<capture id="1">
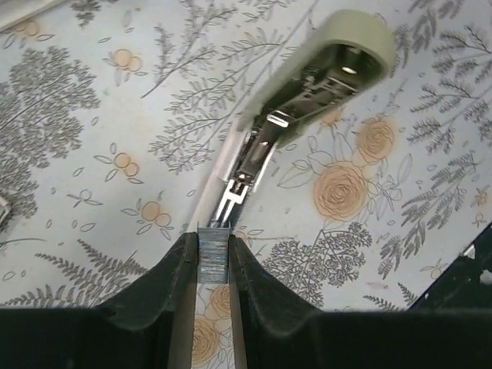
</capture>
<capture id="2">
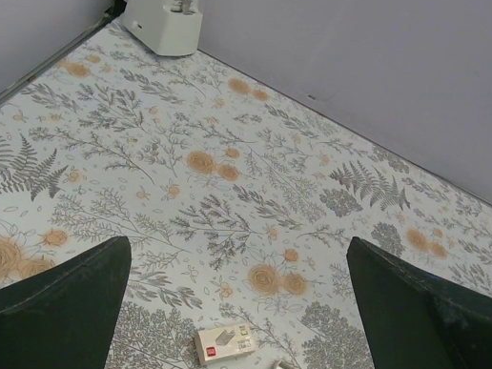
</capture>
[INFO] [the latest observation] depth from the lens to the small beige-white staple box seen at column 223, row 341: 35.8 cm.
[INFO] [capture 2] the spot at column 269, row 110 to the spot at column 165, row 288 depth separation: 25.5 cm.
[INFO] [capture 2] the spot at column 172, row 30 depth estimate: 59.4 cm.
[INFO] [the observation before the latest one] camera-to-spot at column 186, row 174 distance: 23.7 cm.
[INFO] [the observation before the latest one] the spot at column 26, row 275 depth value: 22.6 cm.
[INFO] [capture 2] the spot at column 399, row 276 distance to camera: 10.3 cm.
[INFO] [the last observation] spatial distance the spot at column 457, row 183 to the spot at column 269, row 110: 41.9 cm.
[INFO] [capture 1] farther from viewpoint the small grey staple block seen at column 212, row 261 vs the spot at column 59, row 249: The spot at column 59, row 249.
